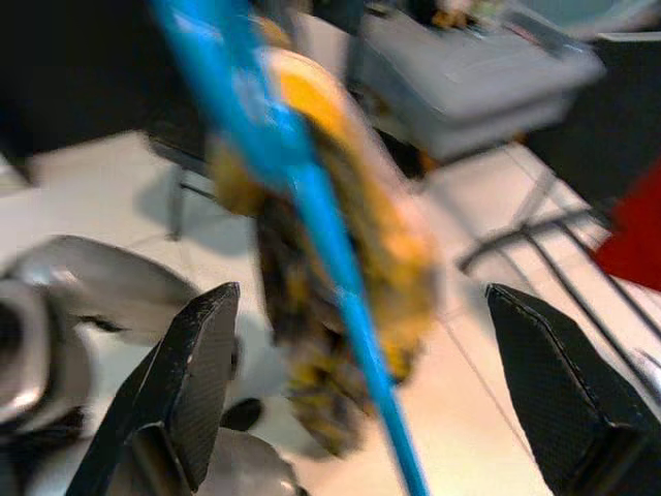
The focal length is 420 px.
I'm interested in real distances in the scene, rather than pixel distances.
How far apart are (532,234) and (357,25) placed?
0.533m

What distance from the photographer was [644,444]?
0.065m

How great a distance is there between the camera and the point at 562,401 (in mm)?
77

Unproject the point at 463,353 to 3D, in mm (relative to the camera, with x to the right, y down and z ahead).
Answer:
(269, 229, 856)

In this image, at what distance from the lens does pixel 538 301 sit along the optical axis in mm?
98

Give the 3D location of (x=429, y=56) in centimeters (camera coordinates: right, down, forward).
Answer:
(21.1, -41.0, 90.8)

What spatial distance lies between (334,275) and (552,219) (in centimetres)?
83.8

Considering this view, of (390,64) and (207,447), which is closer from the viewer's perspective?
(207,447)

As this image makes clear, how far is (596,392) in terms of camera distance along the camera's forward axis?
7.1 cm

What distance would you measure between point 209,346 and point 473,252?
861 millimetres

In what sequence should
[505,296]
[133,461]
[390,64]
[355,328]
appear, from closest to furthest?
[133,461], [505,296], [355,328], [390,64]

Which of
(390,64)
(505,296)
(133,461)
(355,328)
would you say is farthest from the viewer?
(390,64)

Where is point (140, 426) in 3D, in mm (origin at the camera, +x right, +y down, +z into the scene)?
(-31, 29, 66)

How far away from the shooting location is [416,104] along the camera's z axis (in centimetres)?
91.0

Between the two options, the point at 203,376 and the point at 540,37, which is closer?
the point at 203,376

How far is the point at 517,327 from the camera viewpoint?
0.315 feet

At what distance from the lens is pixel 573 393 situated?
7.4 centimetres

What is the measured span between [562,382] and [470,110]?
0.886 meters

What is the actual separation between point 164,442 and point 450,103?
35.11 inches

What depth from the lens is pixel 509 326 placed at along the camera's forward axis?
0.329 feet

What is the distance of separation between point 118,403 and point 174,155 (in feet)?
2.647

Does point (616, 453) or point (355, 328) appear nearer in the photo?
point (616, 453)

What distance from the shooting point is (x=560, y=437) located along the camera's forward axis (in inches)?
3.03
